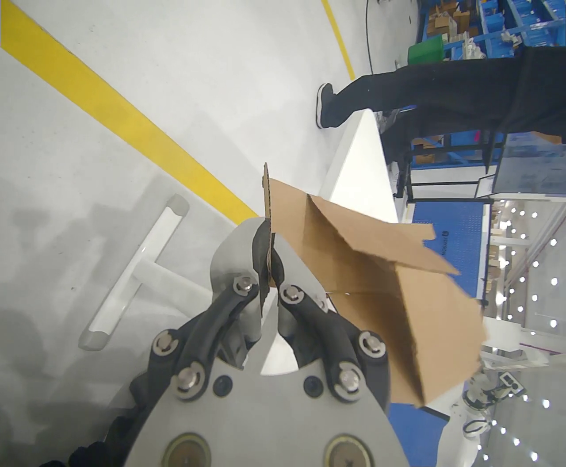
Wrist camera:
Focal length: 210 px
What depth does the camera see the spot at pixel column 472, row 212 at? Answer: 119.0 inches.
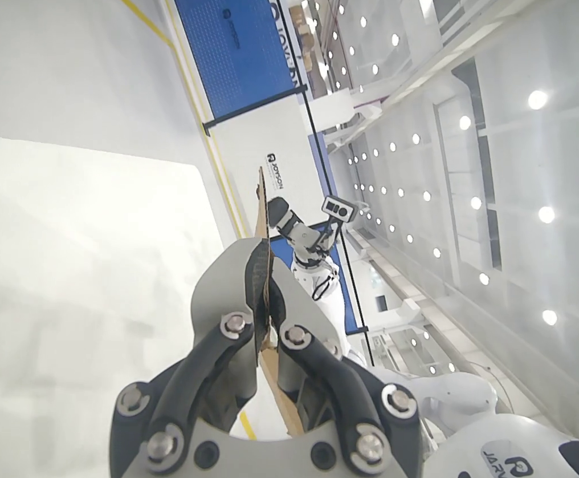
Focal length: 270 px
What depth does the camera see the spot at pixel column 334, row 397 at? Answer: 2.6 inches.
